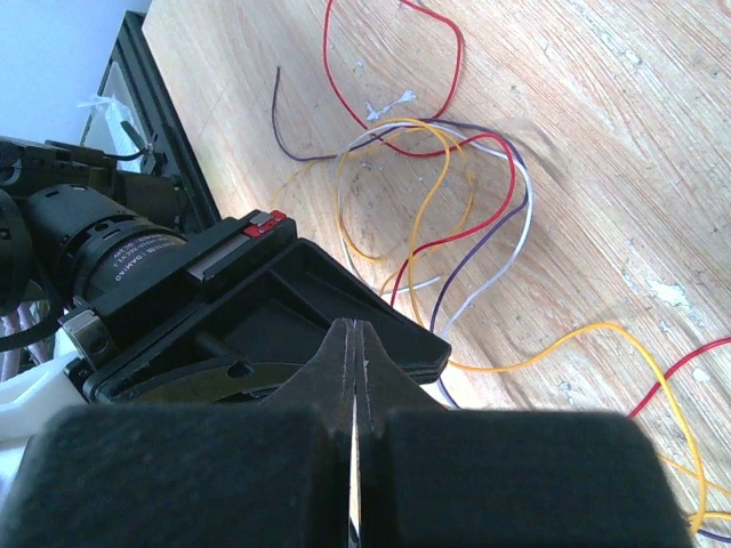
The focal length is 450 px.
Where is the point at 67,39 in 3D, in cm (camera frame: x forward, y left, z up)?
(58.2, 39.4, 31.1)

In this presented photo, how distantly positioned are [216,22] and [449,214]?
0.338 m

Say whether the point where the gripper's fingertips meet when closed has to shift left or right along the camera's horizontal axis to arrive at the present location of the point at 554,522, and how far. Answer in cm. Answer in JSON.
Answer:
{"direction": "right", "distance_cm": 1.8}

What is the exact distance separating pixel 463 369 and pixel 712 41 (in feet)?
0.613

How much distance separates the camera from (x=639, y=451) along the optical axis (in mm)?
32

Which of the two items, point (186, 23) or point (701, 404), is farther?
point (186, 23)

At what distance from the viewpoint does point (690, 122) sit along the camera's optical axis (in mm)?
185

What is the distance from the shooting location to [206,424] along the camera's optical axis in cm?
3.3

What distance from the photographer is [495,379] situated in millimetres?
243

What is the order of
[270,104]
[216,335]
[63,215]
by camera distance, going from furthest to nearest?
[270,104] → [63,215] → [216,335]

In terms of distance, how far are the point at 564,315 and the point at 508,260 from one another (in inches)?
1.57

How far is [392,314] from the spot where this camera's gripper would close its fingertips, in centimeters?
4.1

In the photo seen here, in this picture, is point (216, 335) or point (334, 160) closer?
point (216, 335)

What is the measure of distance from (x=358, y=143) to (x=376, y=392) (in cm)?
25.2

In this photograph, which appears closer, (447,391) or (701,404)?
(701,404)

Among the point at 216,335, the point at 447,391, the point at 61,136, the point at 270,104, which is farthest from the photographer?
the point at 61,136

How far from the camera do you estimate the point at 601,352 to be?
8.17 inches

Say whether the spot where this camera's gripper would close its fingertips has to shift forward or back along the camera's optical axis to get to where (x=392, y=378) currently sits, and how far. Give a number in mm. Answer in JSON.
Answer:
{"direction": "back", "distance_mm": 56}

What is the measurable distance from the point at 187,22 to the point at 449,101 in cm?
36.2

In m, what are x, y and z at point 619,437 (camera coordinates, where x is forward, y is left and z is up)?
(0.032, -0.018, -0.012)

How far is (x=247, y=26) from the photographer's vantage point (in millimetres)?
400

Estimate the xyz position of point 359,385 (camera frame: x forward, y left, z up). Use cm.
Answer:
(9.0, 0.2, -2.2)

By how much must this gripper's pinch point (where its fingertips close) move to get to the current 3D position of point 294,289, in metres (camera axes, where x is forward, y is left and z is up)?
(0.034, 0.024, 0.013)

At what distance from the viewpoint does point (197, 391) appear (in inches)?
6.03

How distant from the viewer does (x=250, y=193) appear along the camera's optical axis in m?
0.395

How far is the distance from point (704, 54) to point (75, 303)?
0.928 ft

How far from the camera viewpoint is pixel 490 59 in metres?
0.245
